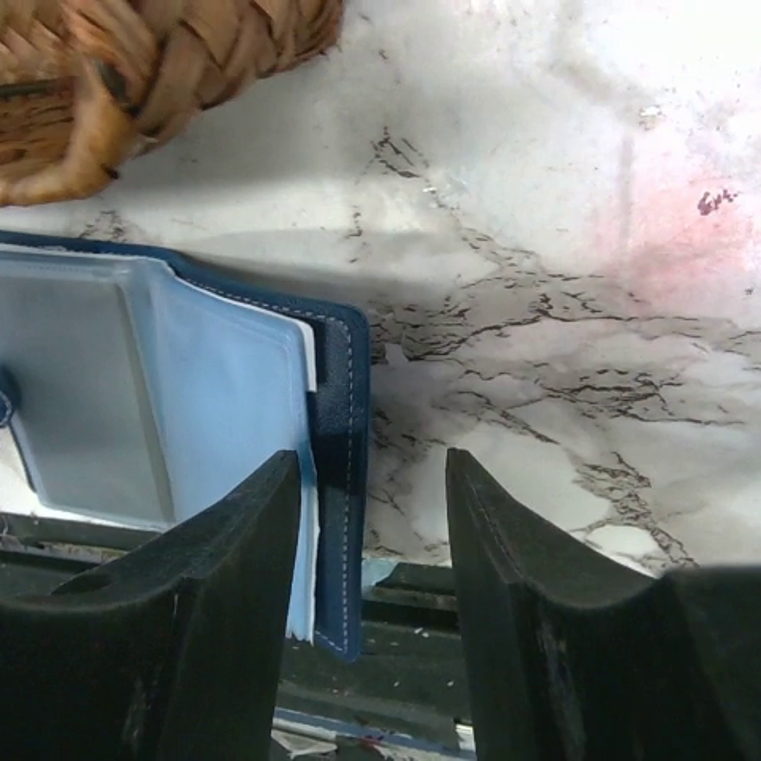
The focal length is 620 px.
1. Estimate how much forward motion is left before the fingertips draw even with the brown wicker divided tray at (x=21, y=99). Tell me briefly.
Close to 8.1 cm.
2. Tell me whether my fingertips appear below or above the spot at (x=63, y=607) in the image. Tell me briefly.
In the image, the fingertips are above the spot at (x=63, y=607).
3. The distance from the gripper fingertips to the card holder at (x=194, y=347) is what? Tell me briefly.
Estimated at 6.3 cm.
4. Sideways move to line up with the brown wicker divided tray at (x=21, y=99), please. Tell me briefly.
Best guess: 9.2 cm left.
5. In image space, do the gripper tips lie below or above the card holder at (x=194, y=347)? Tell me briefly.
The gripper tips appear below the card holder at (x=194, y=347) in the camera image.
